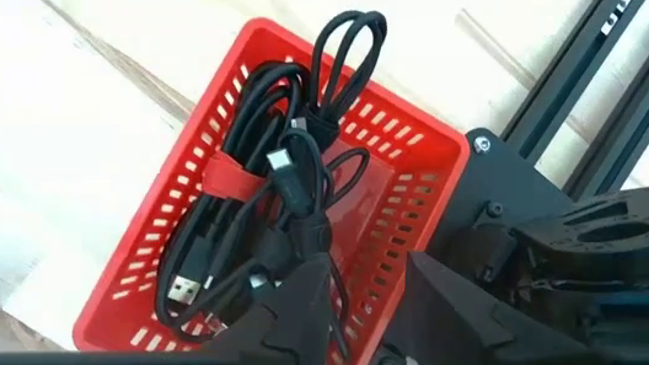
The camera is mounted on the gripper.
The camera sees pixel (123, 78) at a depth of 8.5 inches.
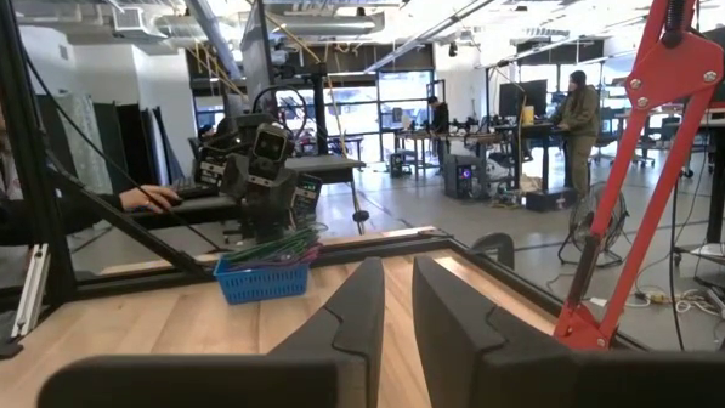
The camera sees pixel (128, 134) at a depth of 220.2 inches.
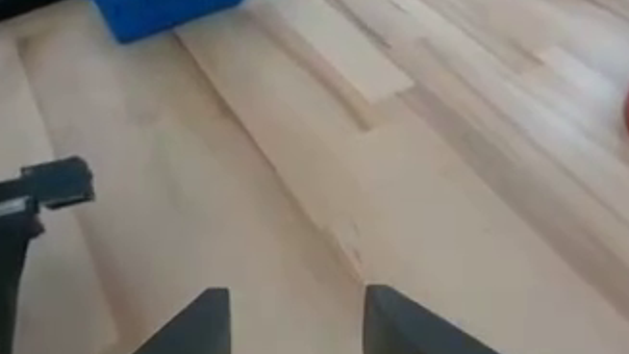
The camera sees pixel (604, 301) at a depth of 14.1 inches.
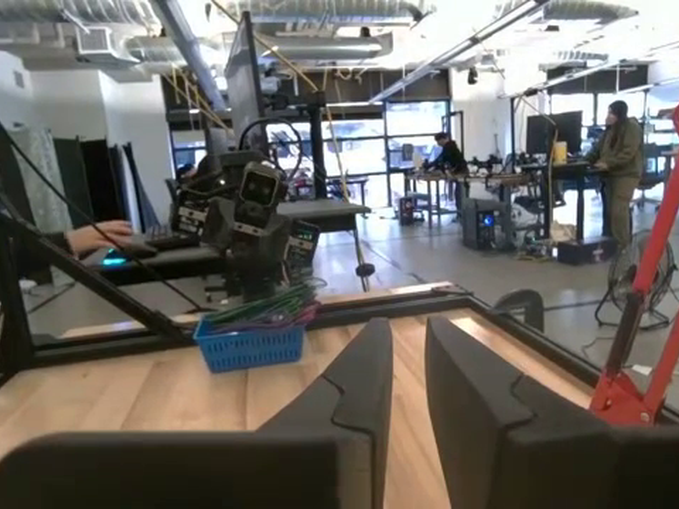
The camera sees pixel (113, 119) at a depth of 225.4 inches.
